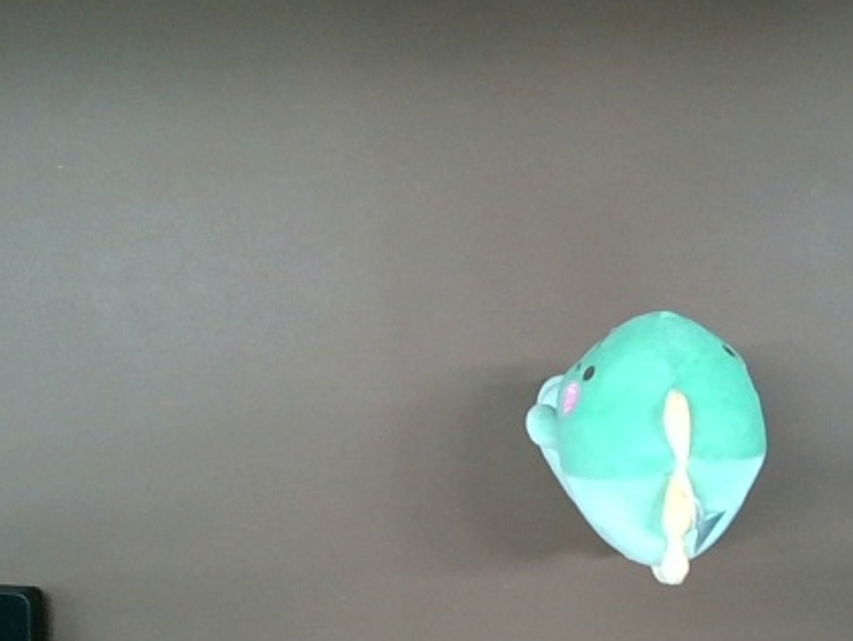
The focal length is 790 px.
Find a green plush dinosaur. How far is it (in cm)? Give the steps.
Location: (647, 431)
Opposite edges: (583, 511), (739, 355)
Size in pixels = √((739 − 583)² + (511 − 355)²) = 221 px
Actual size ≈ 10.9 cm
Distance from the camera = focal length × actual size / size in pixels = 790 × 10.9 / 221 = 39.0 cm
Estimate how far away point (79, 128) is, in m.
0.529
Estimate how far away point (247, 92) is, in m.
0.524
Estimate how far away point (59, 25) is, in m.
0.523
